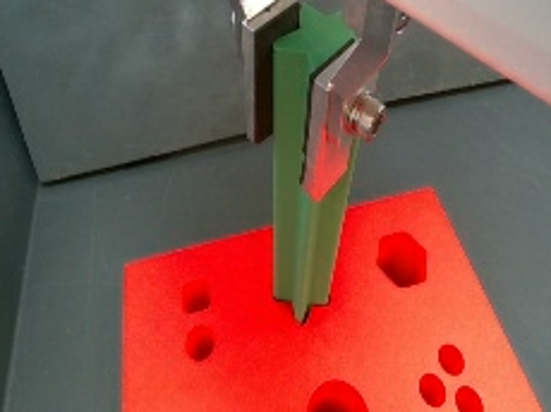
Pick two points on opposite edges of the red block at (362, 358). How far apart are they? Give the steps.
Real span ~ 23.1 cm
Opposite edges: (125, 358), (513, 358)
Span in the image = 513 - 125 = 388 px
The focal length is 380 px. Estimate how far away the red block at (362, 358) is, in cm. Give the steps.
Depth = focal length * real span / span in the image = 380 * 23.1 / 388 = 22.6 cm
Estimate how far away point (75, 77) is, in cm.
34.2
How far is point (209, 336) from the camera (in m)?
0.239
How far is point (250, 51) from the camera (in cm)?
12.4
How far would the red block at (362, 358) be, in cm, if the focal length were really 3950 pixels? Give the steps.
Depth = focal length * real span / span in the image = 3950 * 23.1 / 388 = 235.2 cm
